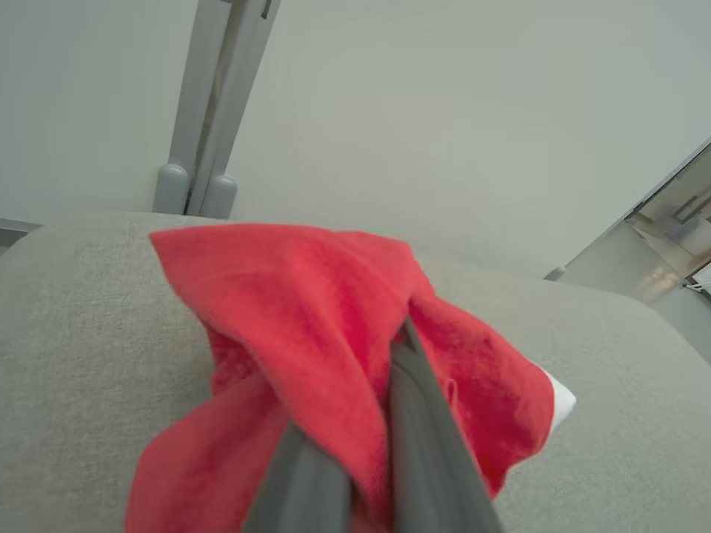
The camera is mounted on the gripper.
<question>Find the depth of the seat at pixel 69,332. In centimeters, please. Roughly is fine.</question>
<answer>21 cm.</answer>
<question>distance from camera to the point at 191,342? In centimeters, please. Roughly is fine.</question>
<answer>23 cm.</answer>
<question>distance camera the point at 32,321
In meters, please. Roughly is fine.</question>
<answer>0.21 m.</answer>
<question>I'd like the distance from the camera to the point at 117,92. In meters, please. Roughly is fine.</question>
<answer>0.45 m.</answer>
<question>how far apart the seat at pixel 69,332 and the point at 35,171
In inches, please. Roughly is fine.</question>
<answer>17 in.</answer>
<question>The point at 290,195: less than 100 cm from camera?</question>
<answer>Yes.</answer>
